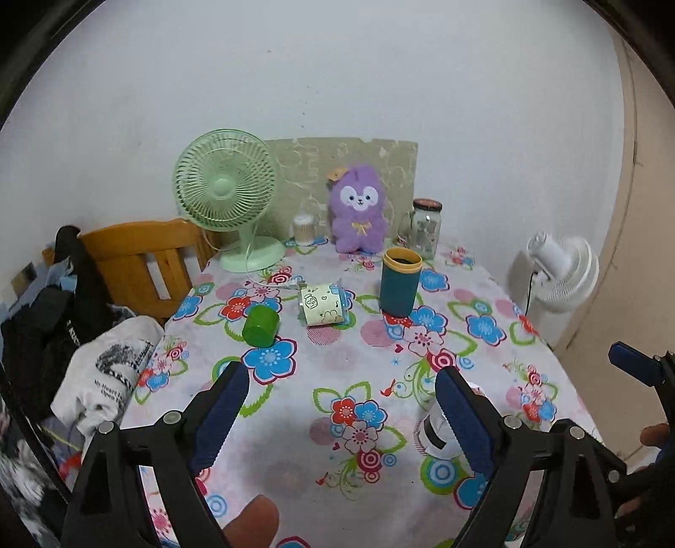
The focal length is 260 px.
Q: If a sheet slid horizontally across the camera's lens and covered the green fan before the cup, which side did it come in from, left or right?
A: left
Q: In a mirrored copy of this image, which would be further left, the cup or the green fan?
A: the cup
